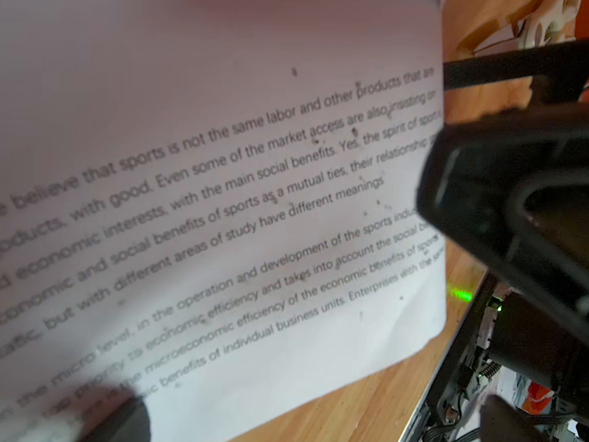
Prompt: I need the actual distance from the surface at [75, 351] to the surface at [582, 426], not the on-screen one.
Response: Approximately 0.331 m.

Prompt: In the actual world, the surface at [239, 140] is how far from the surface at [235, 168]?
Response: Approximately 0.007 m.

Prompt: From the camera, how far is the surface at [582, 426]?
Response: Approximately 0.245 m.

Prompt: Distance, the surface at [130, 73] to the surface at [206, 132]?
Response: Approximately 0.021 m.

